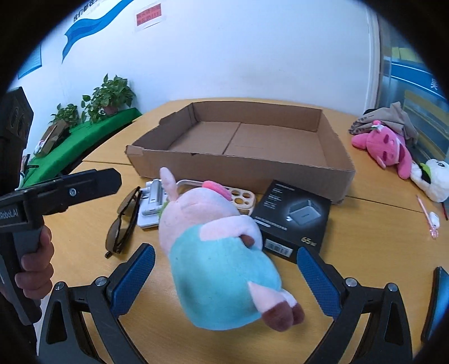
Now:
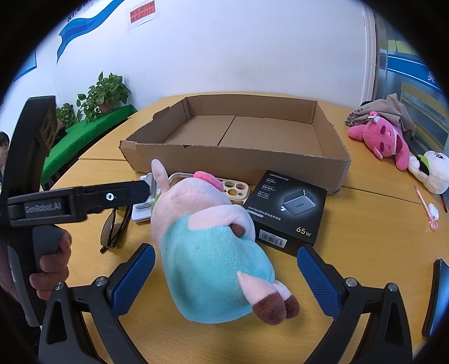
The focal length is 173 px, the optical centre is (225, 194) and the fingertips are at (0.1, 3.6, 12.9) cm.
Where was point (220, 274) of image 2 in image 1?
[232, 284]
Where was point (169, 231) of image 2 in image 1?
[180, 240]
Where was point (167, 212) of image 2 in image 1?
[177, 222]
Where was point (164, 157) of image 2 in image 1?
[171, 164]
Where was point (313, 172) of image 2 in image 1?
[318, 182]
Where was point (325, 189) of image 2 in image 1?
[329, 200]
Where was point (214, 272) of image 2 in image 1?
[226, 282]
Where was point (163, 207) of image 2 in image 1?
[173, 216]
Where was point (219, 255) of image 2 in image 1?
[231, 266]
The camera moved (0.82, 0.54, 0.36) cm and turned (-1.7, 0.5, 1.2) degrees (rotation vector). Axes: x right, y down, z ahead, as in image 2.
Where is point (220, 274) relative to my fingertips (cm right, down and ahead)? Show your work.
In image 1: (232, 284)
Lens distortion: noticeable, but triangulation still works here
Without the rotation = (232, 284) rotated by (1.7, -0.5, -1.2) degrees = (232, 277)
Shift in x = 232 − 220 = 12 px
Pixels from centre = 232 − 225 = 7 px
Depth = (focal length × move right − pixels from centre × move ahead) / shift = (173 × 0.82 − 7 × 0.36) / 12 = (141.86 − 2.52) / 12 = 139.34 / 12 = 11.6 cm
Right of the camera ≈ -0.4 cm
Down from the camera ≈ 5.8 cm
Offset = (right, down, depth) − fingertips = (-0.4, 5.8, 11.6) − (0.1, 3.6, 12.9) = (-0.5, 2.2, -1.3) cm
Between the fingers? maybe
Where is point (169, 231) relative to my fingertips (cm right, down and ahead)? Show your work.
In image 1: (180, 240)
Lens distortion: small
Without the rotation = (180, 240) rotated by (1.7, -0.5, -1.2) degrees = (180, 236)
Shift in x = 180 − 169 = 11 px
Pixels from centre = 180 − 225 = -45 px
Depth = (focal length × move right − pixels from centre × move ahead) / shift = (173 × 0.82 − (-45) × 0.36) / 11 = (141.86 − (-16.2)) / 11 = 158.06 / 11 = 14.4 cm
Right of the camera ≈ -4.9 cm
Down from the camera ≈ 3.3 cm
Offset = (right, down, depth) − fingertips = (-4.9, 3.3, 14.4) − (0.1, 3.6, 12.9) = (-5.0, -0.3, 1.5) cm
Between the fingers? no
